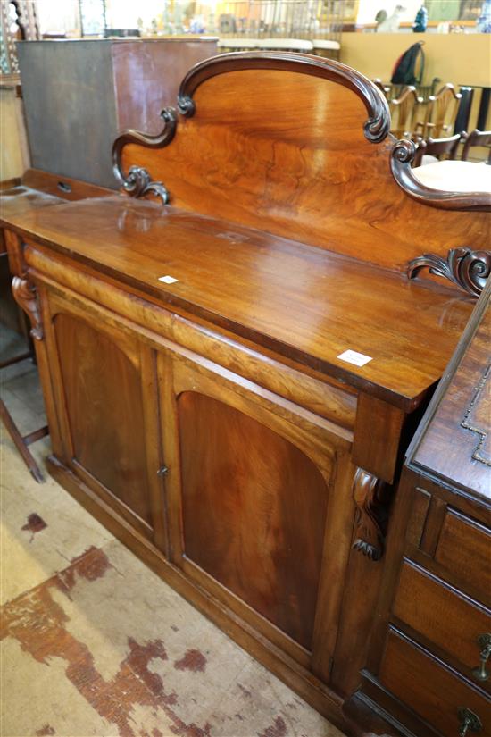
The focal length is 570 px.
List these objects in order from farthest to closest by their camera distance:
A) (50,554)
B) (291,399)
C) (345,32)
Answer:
(345,32), (50,554), (291,399)

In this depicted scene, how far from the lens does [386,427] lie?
93 centimetres

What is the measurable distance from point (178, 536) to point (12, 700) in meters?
0.57

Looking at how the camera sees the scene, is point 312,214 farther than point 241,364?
Yes

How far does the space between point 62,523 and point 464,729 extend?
149cm

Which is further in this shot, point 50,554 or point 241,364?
point 50,554

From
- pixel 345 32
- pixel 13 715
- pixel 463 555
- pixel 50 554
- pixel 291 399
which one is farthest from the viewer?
pixel 345 32

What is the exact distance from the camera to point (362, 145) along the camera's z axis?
1306 mm

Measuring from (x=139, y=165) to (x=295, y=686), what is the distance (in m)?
1.59

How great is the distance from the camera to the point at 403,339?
40.4 inches

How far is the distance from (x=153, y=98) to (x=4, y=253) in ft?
2.99

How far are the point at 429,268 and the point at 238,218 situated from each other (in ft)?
1.99

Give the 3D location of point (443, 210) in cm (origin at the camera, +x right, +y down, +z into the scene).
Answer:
(41, -33, 120)

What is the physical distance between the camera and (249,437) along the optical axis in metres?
1.28

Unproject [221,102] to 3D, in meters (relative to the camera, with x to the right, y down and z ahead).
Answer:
(-0.06, -0.73, 1.58)

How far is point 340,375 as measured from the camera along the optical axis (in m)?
0.93

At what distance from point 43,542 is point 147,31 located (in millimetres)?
6395

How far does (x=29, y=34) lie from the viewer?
2535 mm

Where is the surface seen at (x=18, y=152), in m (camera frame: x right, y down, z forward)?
(-1.07, -1.02, 2.70)

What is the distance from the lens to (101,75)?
82.8 inches

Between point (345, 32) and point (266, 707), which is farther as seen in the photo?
point (345, 32)

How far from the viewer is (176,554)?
1.71 m

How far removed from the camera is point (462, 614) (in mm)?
874
